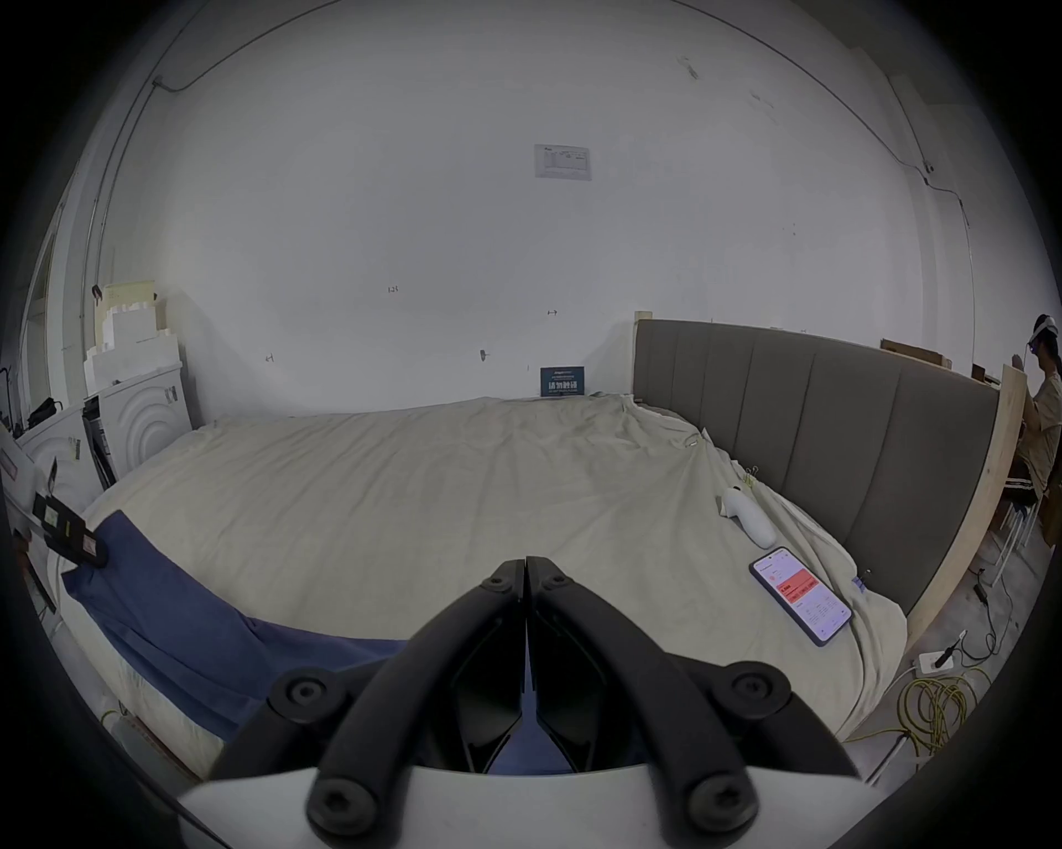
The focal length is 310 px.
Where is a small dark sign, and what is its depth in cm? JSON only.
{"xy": [558, 381], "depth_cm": 123.9}
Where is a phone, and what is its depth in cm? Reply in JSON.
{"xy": [787, 579], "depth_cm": 29.3}
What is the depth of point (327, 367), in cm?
111.3
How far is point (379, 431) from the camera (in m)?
0.89
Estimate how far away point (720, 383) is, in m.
0.62
